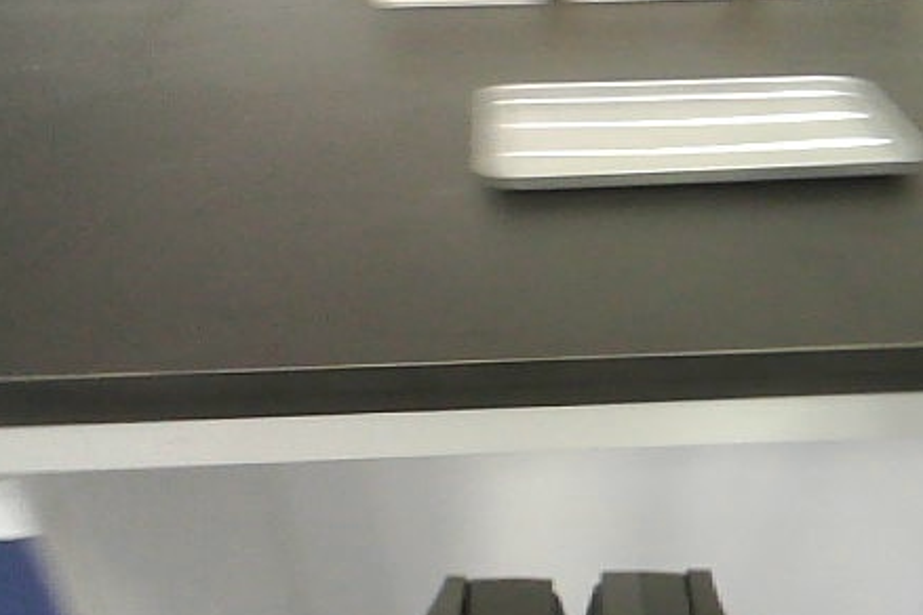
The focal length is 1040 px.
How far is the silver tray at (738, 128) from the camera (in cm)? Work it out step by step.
Real size ≈ 25.6 cm
Edges: (474, 138), (909, 122)
Size in pixels = √((909 - 474)² + (138 - 122)²) = 435 px
Depth = focal length × real size / size in pixels = 1040 × 25.6 / 435 = 61.2 cm
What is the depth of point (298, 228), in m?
0.51
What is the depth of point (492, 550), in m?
1.09
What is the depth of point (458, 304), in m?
0.45
